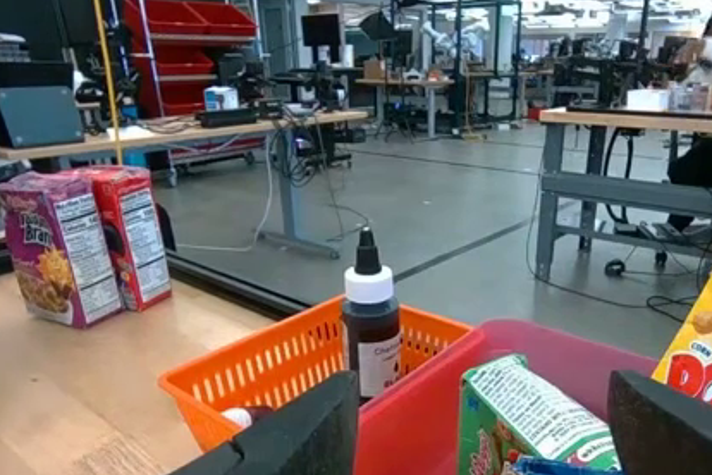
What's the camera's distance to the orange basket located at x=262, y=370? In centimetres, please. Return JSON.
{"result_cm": 33.6}
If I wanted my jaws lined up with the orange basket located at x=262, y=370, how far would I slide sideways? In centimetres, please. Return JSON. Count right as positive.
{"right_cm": -11.1}
